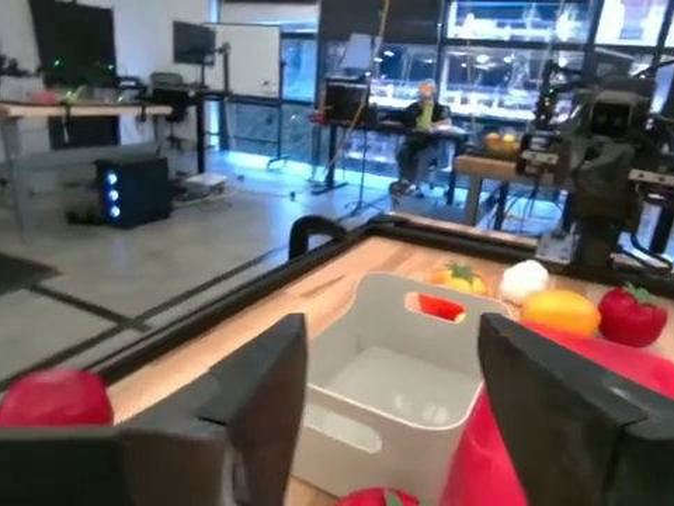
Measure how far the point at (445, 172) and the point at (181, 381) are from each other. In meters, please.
4.06
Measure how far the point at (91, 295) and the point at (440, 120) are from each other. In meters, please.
3.06
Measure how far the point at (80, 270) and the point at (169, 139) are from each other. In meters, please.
1.84
